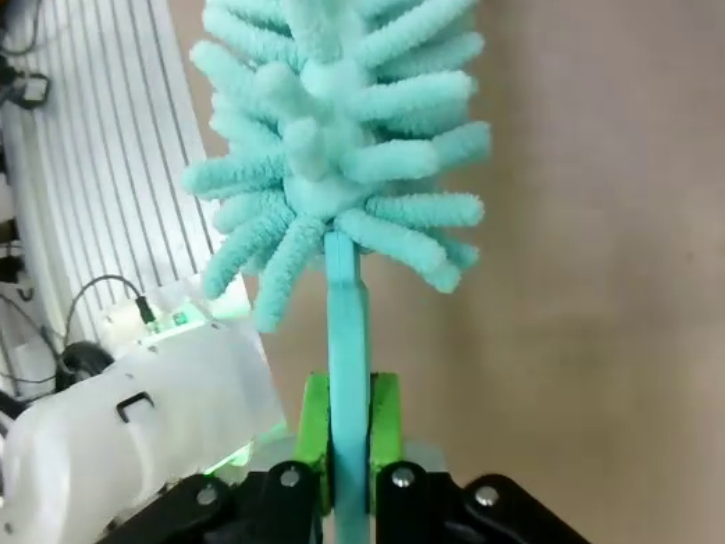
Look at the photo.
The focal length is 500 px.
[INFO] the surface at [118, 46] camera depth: 52 centimetres
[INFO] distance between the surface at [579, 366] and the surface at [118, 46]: 59 centimetres
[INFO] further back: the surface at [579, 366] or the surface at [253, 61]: The surface at [579, 366]
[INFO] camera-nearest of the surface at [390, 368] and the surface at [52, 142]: The surface at [390, 368]
